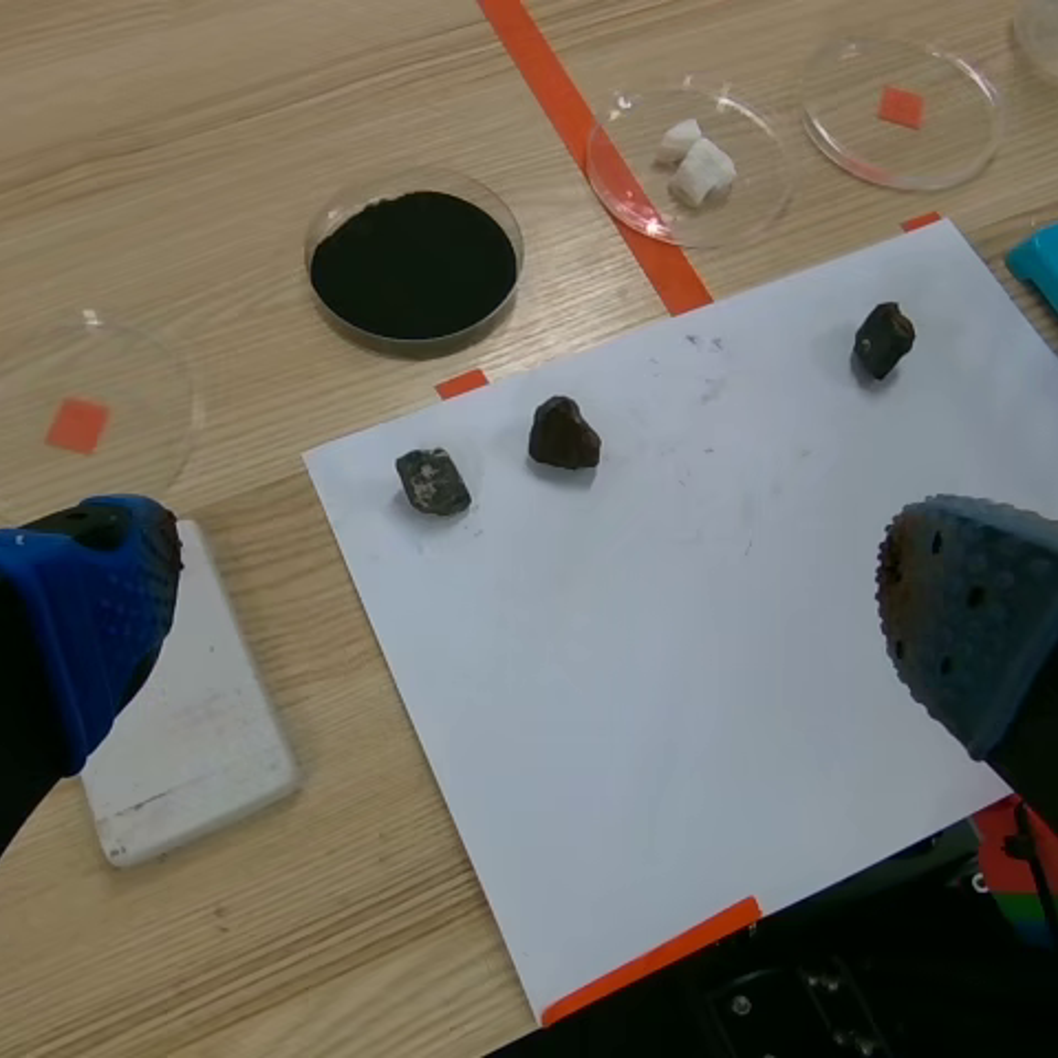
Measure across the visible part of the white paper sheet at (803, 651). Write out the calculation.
Physical size ~ 21.2 cm
Endpoints: (664, 321), (889, 854)
Apparent size = sqrt((889 - 664)**2 + (854 - 321)**2) = 579 px
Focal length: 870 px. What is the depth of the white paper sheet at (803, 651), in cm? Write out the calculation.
Depth = focal length * physical size / apparent size = 870 * 21.2 / 579 = 31.9 cm
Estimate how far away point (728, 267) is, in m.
0.365
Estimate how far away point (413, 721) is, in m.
0.291
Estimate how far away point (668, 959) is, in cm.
26.5
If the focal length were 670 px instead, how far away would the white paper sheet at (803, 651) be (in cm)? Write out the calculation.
Depth = focal length * physical size / apparent size = 670 * 21.2 / 579 = 24.5 cm
